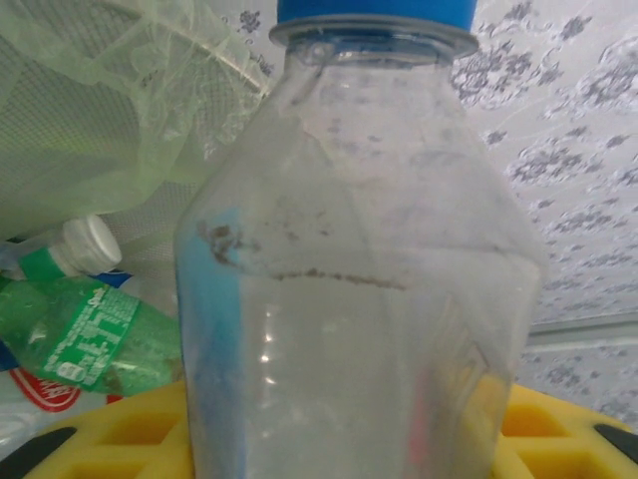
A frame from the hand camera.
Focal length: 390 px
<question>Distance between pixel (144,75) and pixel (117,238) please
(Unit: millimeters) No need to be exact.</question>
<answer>Approximately 172mm.</answer>
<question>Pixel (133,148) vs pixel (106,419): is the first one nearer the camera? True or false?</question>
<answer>False.</answer>
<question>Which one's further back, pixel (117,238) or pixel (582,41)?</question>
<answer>Pixel (117,238).</answer>
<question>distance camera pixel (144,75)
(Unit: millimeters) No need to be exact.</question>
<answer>Approximately 162mm.</answer>
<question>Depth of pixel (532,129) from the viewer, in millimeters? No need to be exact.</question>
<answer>Approximately 275mm.</answer>
